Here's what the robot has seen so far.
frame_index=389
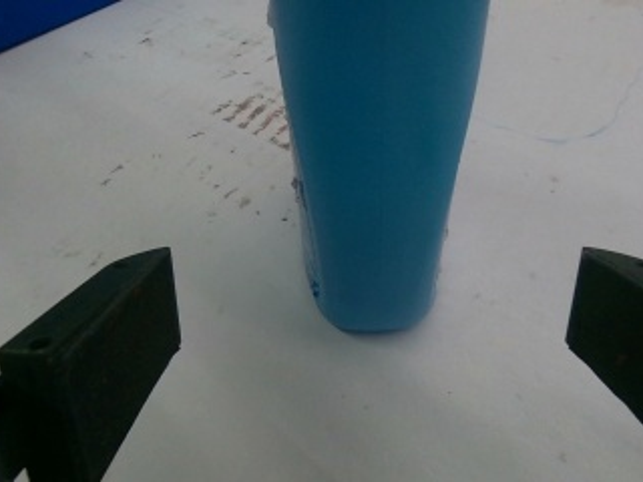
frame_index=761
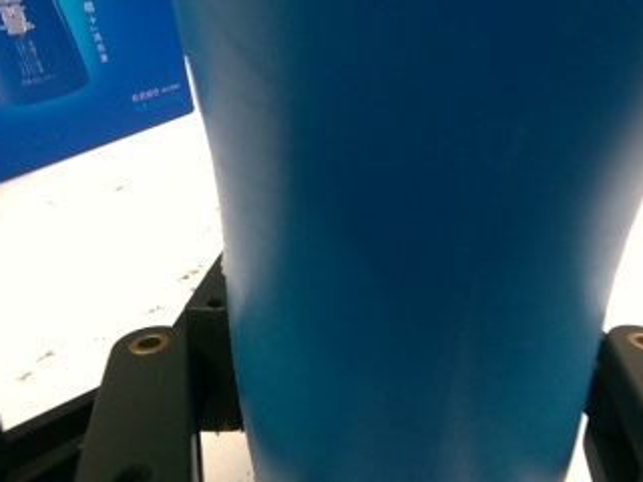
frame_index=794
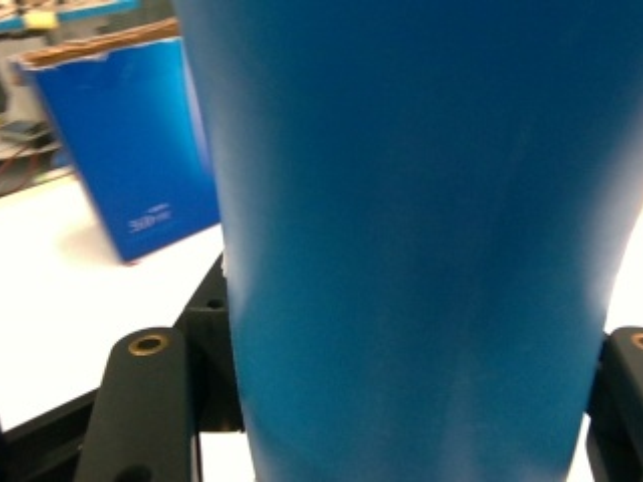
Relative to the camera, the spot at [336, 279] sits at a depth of five centimetres.
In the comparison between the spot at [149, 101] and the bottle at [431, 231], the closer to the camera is the bottle at [431, 231].
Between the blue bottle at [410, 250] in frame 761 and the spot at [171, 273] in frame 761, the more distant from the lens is the spot at [171, 273] in frame 761.
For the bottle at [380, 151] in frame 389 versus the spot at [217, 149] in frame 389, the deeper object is the spot at [217, 149] in frame 389.
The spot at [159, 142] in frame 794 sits thirty-six centimetres from the camera.
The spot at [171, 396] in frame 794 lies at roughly six centimetres from the camera.
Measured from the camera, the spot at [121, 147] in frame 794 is thirty-four centimetres away.
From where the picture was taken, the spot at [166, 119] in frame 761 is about forty centimetres away.
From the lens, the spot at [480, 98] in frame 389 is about twenty-four centimetres away.
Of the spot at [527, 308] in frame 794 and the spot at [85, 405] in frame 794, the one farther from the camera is the spot at [85, 405] in frame 794.
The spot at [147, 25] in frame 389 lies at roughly thirty-four centimetres from the camera.
